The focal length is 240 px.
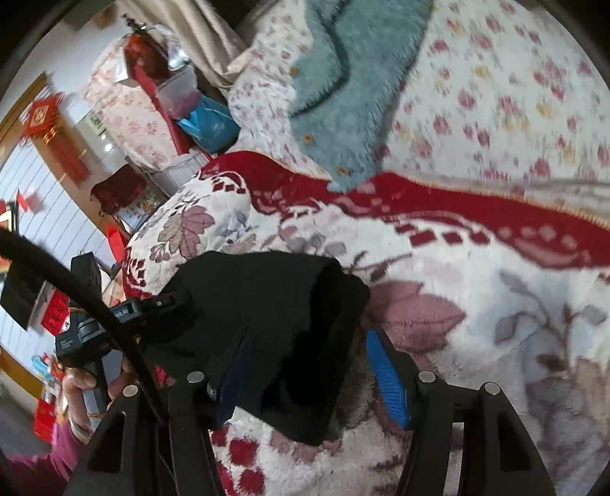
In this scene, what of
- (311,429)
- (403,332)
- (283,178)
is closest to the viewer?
(311,429)

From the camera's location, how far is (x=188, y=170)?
1.253 m

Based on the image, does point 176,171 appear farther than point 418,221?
Yes

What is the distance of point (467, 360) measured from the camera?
124mm

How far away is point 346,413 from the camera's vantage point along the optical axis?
5.52 inches

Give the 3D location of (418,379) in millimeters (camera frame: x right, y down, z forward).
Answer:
(41, 39, 72)

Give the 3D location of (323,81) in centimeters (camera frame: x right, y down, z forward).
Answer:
(3.3, -36.0, 33.8)

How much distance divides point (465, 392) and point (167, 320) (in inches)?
10.43

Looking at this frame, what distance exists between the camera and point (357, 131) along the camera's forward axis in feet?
1.092

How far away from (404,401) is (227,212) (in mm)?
509

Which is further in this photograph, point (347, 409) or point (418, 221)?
point (418, 221)

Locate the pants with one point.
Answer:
[266,305]

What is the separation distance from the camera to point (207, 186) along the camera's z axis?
536 mm

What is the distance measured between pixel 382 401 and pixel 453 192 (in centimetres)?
28.9

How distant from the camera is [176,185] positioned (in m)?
1.308

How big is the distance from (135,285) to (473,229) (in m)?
0.631

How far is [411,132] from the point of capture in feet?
0.950

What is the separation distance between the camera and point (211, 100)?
0.794m
